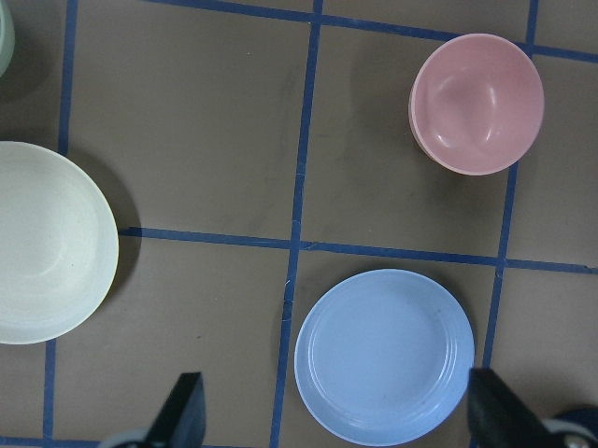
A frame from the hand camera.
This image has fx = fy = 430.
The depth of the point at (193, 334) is 47.3 centimetres.
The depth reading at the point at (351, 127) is 46.9 centimetres.
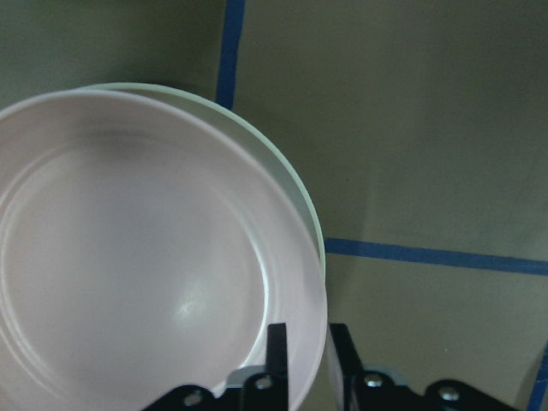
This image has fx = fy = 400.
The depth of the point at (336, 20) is 22.0 centimetres.
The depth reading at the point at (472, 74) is 23.1 centimetres.
